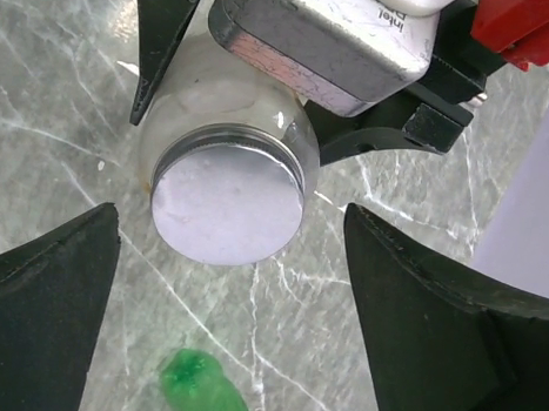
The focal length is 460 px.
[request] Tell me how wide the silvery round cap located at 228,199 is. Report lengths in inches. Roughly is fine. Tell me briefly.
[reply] About 2 inches across.
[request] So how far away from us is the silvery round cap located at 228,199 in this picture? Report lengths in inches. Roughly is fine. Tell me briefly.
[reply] Somewhere near 6 inches.
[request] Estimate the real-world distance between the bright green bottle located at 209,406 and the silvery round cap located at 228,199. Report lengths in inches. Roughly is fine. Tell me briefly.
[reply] About 13 inches apart.
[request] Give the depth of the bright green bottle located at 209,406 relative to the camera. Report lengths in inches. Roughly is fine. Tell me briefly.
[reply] About 16 inches.
